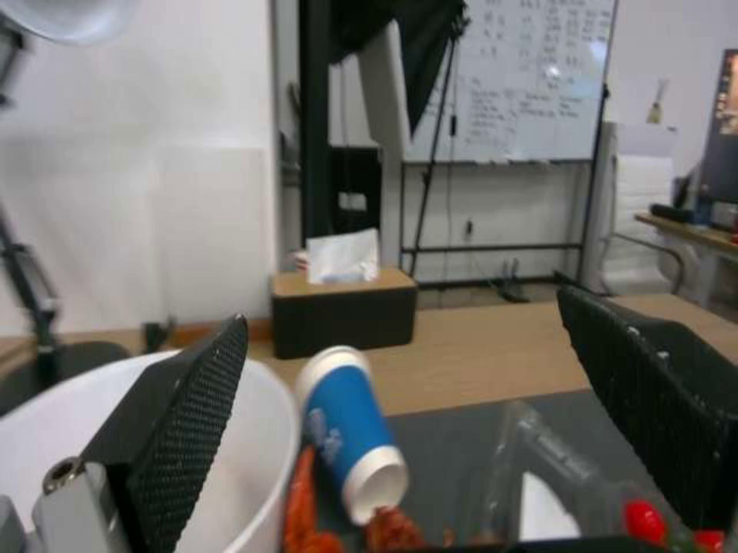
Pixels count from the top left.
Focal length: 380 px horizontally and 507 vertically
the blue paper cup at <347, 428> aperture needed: 6 cm
